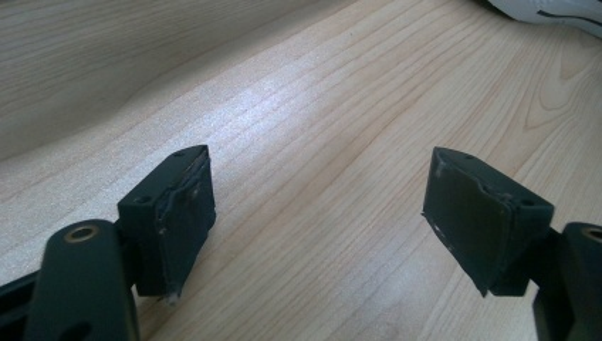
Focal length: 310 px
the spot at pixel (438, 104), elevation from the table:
0 millimeters
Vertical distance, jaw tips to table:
21 millimeters
